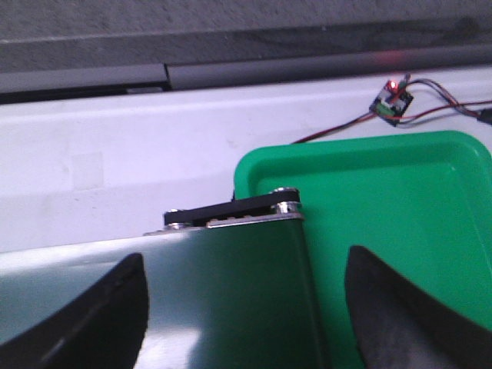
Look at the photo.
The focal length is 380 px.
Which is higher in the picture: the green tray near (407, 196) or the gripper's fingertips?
The green tray near (407, 196)

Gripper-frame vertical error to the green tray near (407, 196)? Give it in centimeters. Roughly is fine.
Down: 8cm

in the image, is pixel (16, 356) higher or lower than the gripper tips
Lower

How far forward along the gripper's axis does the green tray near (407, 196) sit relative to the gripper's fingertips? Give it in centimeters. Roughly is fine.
26cm

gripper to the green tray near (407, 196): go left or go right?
Right

